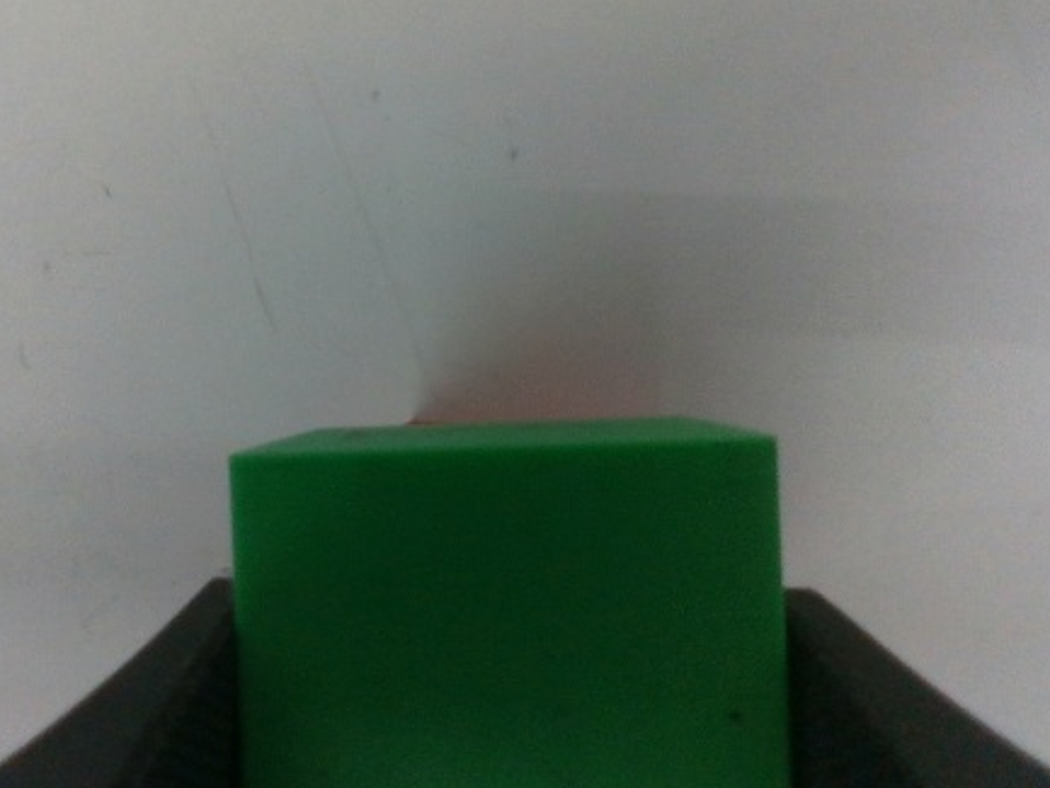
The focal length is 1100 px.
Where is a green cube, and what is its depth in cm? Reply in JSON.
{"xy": [510, 580], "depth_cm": 10.8}
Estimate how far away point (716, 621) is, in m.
0.107
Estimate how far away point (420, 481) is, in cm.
11.1
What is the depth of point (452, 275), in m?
0.214
